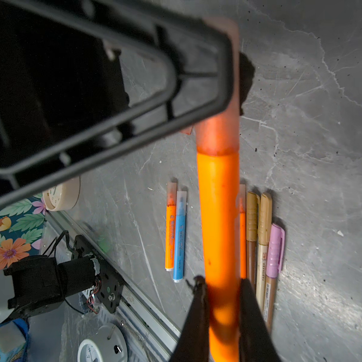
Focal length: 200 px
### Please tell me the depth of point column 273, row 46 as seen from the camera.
235 millimetres.

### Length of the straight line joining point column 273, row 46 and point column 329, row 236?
223 millimetres.

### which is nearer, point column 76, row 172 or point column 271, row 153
Point column 76, row 172.

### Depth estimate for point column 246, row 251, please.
249 millimetres.

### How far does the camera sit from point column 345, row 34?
183 millimetres.

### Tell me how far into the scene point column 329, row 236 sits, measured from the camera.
192 millimetres.

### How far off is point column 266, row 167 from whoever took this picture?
240 millimetres.

